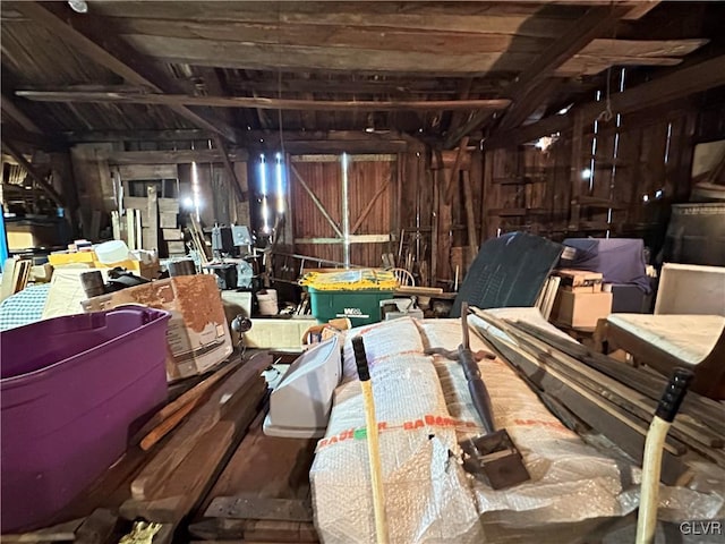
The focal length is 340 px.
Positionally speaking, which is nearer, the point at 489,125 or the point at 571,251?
the point at 571,251

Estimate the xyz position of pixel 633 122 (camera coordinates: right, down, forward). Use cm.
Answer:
(422, -232, 532)

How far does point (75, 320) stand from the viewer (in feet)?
3.64

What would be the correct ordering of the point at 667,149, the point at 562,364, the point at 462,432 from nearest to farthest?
the point at 462,432
the point at 562,364
the point at 667,149

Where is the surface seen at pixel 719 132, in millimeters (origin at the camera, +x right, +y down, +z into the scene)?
(5114, -2002, 4898)

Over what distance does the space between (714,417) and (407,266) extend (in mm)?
4762

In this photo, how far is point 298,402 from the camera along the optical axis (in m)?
1.23

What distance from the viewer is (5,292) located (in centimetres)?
333

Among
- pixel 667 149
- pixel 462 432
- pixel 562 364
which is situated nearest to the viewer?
pixel 462 432

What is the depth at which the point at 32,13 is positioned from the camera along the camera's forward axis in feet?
6.48

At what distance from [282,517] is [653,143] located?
23.3 feet

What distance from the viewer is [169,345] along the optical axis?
1563 millimetres

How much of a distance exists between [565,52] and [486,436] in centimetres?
280

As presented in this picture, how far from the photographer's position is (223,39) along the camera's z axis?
251cm

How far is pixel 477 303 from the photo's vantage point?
3.05 metres

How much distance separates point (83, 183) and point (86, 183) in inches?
2.4

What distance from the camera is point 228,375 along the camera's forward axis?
60.4 inches

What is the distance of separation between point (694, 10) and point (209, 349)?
194 inches

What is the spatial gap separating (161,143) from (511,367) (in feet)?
20.7

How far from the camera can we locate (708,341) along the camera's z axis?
1837 millimetres

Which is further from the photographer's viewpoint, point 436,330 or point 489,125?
point 489,125

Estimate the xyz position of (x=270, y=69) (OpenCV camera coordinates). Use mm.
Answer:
(-832, -1823, 3086)

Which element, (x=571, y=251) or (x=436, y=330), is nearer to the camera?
(x=436, y=330)
